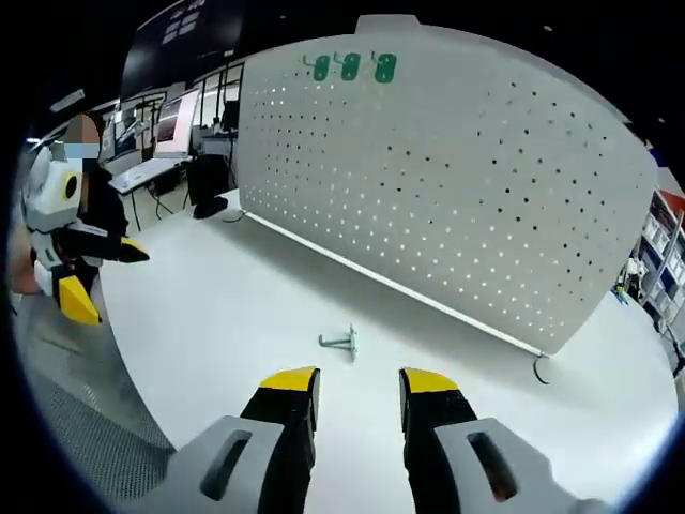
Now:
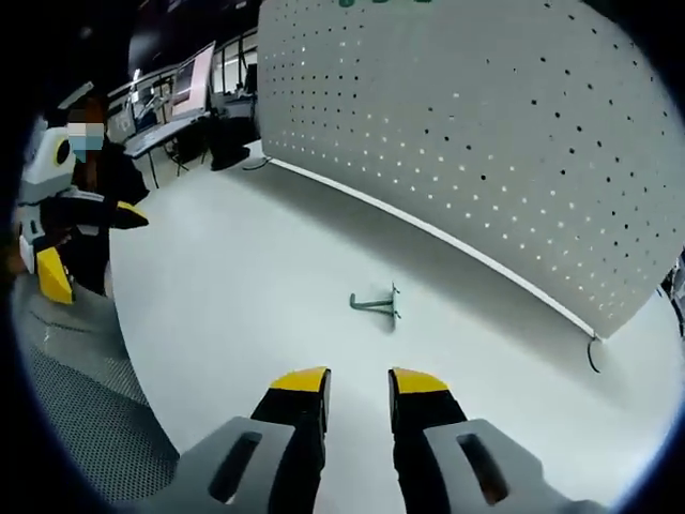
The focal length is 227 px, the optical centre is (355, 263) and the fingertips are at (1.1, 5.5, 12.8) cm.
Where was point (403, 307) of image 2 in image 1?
[360, 344]
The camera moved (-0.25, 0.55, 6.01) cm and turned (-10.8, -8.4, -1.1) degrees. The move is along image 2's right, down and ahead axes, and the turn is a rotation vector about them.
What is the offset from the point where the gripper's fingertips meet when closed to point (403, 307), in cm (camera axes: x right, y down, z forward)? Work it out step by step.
Match in image 1: (360, 344)
Lens distortion: too large to triangulate
Depth ≈ 20.9 cm
Right of the camera ≈ 4.5 cm
Down from the camera ≈ 4.2 cm
From the fingertips = (right, down, depth) - fingertips = (4.5, 4.2, 20.9) - (1.1, 5.5, 12.8) = (3.4, -1.3, 8.1) cm
Between the fingers? no
